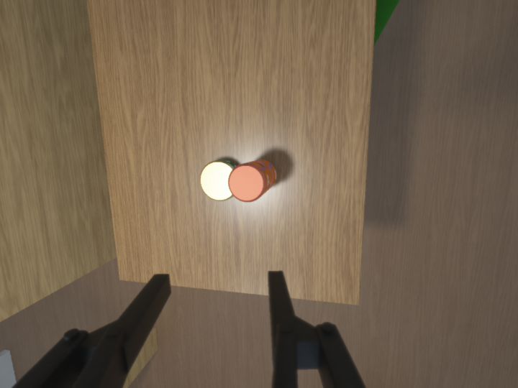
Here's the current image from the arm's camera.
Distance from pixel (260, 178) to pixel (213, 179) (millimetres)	147
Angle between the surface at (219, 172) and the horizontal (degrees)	0
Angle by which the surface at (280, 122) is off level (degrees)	0
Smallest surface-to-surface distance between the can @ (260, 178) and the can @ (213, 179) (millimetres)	7
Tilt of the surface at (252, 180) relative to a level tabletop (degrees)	0
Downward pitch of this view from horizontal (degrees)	74
